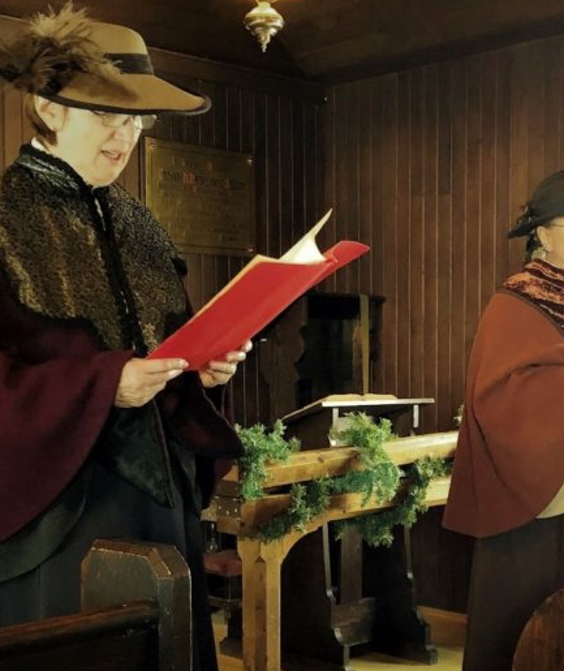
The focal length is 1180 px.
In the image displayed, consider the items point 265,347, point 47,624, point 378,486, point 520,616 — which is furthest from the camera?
point 265,347

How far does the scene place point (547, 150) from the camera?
493cm

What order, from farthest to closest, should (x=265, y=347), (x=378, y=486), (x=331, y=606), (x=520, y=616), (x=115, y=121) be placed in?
(x=265, y=347), (x=331, y=606), (x=378, y=486), (x=520, y=616), (x=115, y=121)

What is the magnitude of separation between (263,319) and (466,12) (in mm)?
3383

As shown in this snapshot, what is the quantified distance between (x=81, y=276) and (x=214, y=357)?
294mm

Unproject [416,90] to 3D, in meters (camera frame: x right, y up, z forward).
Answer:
(0.62, 1.14, 5.44)

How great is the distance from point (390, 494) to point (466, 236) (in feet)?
6.00

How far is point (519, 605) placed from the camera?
3.07m

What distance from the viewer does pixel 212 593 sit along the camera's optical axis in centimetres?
534

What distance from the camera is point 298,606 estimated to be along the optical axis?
454cm

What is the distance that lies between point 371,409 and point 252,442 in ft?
4.50

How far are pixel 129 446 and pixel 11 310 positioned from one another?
32cm

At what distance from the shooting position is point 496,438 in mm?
3067

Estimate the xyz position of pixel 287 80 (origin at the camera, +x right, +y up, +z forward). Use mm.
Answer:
(27, 1235, 5702)

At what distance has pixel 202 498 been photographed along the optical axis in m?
2.35

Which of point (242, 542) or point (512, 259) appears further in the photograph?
point (512, 259)

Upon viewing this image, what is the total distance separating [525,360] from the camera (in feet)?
10.0

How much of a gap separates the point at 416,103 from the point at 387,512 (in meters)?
2.20

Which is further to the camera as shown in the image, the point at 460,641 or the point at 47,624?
the point at 460,641

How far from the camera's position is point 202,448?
2240mm

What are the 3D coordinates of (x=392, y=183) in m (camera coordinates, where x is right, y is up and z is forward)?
(0.52, 0.72, 5.54)

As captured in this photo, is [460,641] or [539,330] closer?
[539,330]

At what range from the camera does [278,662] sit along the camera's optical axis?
327 cm
